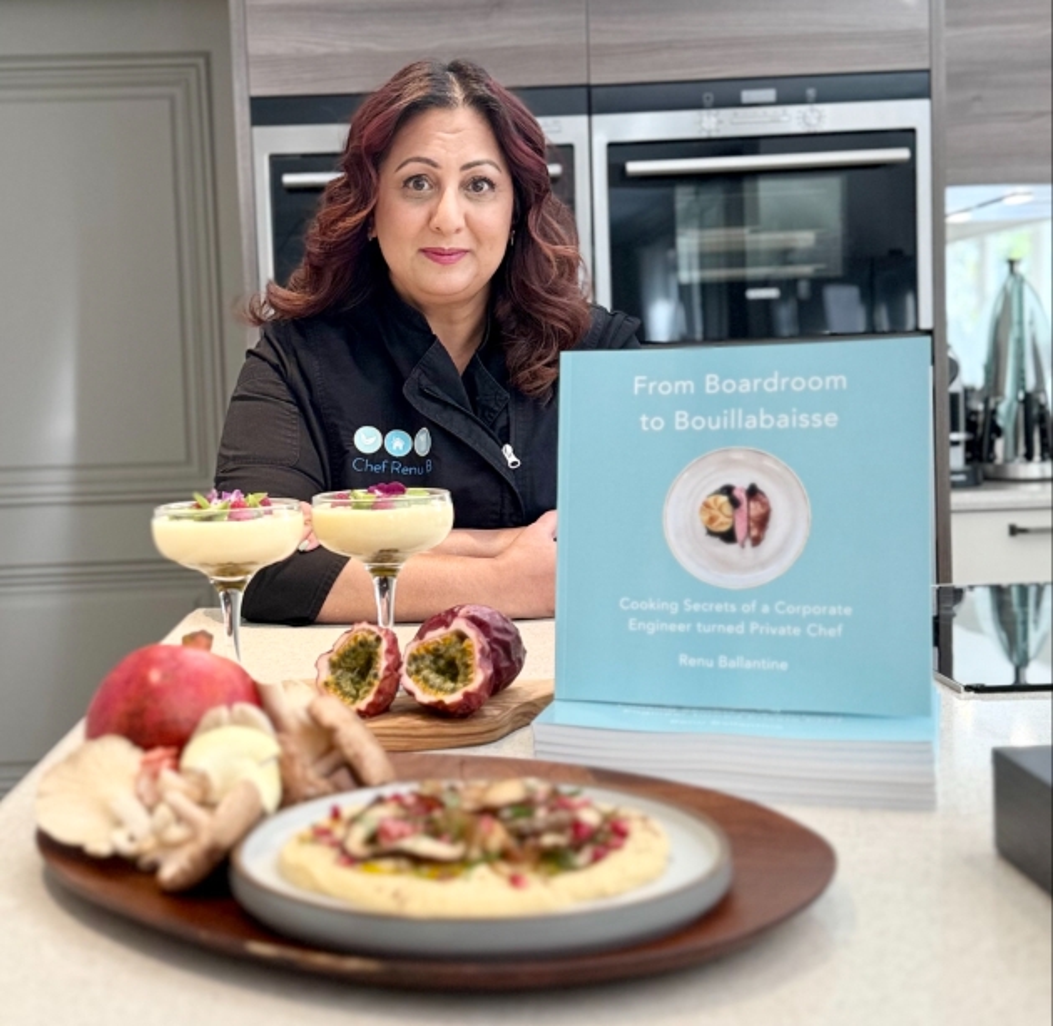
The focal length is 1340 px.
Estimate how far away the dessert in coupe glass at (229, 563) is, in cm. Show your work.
Edge pixels: (236, 491), (237, 660)
Real span ≈ 15.0 cm
Apparent span = √((237 - 236)² + (660 - 491)²) = 169 px
Depth = focal length · real span / apparent span = 1340 · 15.0 / 169 = 118.9 cm
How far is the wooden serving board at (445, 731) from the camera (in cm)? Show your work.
Edge pixels: (364, 720), (551, 701)
Real span ≈ 14.2 cm
Apparent span = √((551 - 364)² + (720 - 701)²) = 188 px
Depth = focal length · real span / apparent span = 1340 · 14.2 / 188 = 101.2 cm
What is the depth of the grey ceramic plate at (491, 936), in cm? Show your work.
Edge pixels: (229, 870), (731, 870)
Real span ≈ 21.3 cm
Apparent span = 731 - 229 = 502 px
Depth = focal length · real span / apparent span = 1340 · 21.3 / 502 = 56.9 cm
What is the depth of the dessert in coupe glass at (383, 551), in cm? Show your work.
Edge pixels: (387, 484), (387, 627)
Real span ≈ 13.1 cm
Apparent span = 627 - 484 = 143 px
Depth = focal length · real span / apparent span = 1340 · 13.1 / 143 = 122.8 cm
